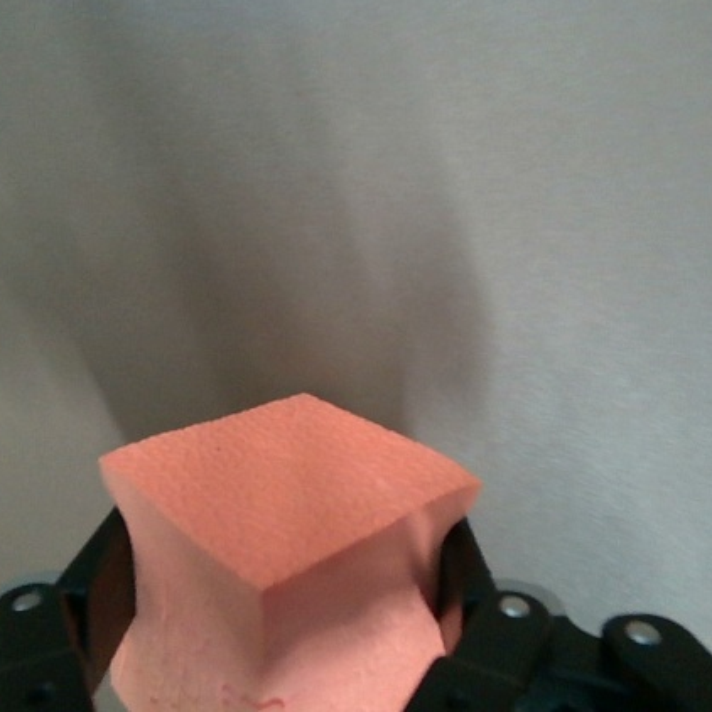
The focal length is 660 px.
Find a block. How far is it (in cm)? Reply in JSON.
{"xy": [289, 522], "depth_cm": 12.0}
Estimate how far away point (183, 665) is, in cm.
12.6
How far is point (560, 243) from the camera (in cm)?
16.3
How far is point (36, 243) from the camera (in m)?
0.18
